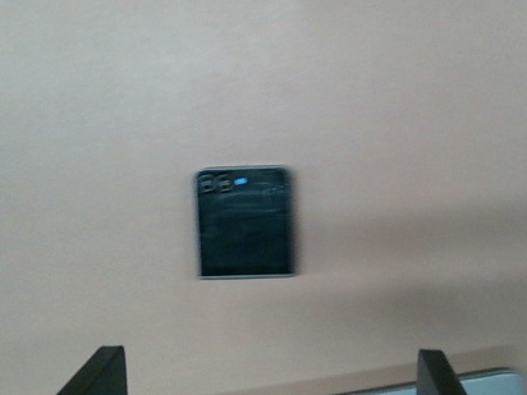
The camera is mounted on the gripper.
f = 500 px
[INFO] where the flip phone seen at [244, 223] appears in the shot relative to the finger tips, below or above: above
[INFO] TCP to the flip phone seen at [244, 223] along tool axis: 21 centimetres
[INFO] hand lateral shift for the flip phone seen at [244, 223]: left by 3 centimetres
